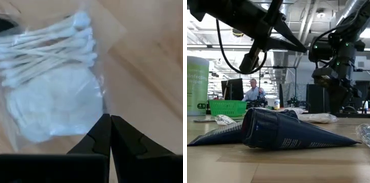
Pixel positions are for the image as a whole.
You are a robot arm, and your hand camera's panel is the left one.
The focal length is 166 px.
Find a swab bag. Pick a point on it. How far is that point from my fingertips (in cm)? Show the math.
Where the fingertips would meet: at (110, 120), depth ≈ 10.9 cm
Swab bag: at (51, 87), depth ≈ 13.0 cm
Ahead = object depth - fingertip depth = 13.0 - 10.9 = 2.1 cm
Right of the fingertips ≈ -4.4 cm
Down from the fingertips ≈ -2.3 cm
Straight-line distance = √(ahead² + right² + down²) = √(2.1² + (-4.4)² + (-2.3)²) = 5.4 cm
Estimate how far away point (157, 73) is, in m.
0.11
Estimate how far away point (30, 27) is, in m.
0.13
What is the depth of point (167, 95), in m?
0.12
